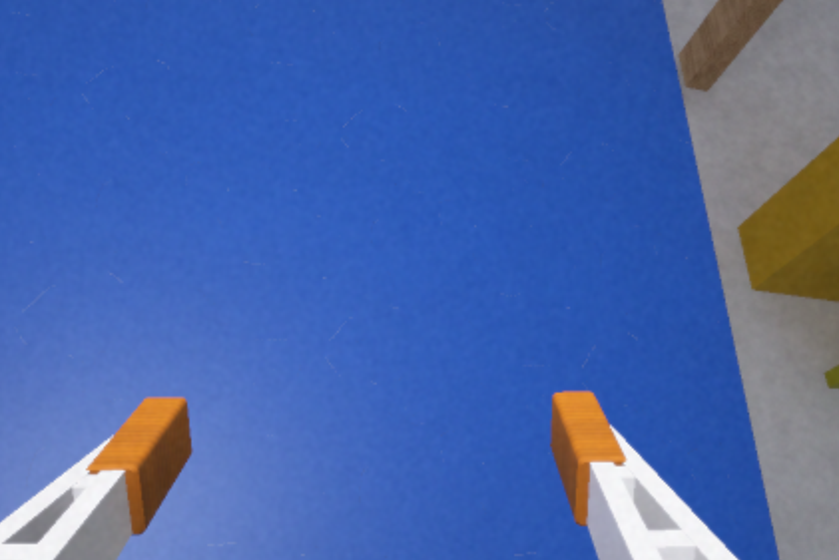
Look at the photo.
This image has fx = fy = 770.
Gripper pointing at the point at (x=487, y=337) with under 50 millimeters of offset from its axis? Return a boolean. False
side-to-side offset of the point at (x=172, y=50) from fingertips 154 millimeters left
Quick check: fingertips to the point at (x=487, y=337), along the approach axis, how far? ~311 millimeters
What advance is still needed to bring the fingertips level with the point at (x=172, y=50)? ~401 millimeters
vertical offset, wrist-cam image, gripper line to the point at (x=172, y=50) 72 millimeters up
